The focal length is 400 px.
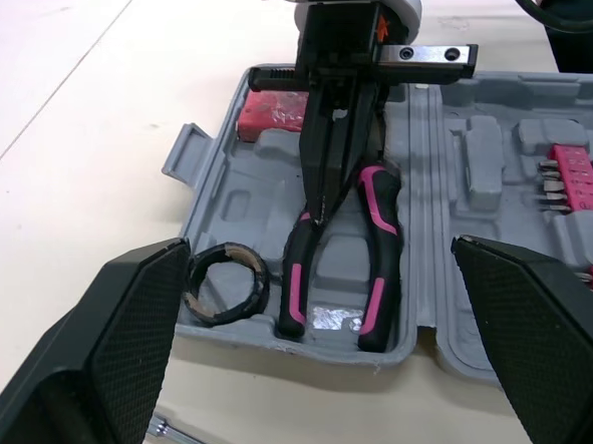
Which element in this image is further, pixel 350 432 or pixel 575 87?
pixel 575 87

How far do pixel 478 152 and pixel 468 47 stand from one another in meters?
0.069

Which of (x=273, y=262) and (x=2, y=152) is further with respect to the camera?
(x=2, y=152)

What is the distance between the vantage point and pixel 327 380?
0.598 ft

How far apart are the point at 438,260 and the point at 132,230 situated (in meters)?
0.186

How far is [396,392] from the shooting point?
17.8cm

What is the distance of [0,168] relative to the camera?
302mm

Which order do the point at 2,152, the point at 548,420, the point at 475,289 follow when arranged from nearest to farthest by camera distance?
the point at 548,420, the point at 475,289, the point at 2,152

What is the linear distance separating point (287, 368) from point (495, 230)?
0.424 feet

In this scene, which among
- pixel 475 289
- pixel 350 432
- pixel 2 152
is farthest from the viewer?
pixel 2 152

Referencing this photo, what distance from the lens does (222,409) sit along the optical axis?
0.184 metres

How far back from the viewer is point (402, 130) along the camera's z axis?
0.232 metres

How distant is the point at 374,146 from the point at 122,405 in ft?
0.610

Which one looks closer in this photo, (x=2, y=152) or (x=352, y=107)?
(x=352, y=107)

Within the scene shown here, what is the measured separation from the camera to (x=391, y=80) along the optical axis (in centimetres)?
18.3

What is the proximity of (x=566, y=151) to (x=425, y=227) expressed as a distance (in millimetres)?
92

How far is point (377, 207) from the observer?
19.7 centimetres

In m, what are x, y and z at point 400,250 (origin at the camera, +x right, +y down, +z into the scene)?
(0.049, 0.013, 0.189)

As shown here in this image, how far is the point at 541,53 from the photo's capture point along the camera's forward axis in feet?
1.008

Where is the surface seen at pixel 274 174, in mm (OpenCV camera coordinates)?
(-14, -29, 237)

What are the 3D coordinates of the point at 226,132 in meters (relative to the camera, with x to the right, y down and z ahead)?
(-0.045, -0.057, 0.249)

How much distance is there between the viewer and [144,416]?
2.91 inches

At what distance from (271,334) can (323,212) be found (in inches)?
2.50
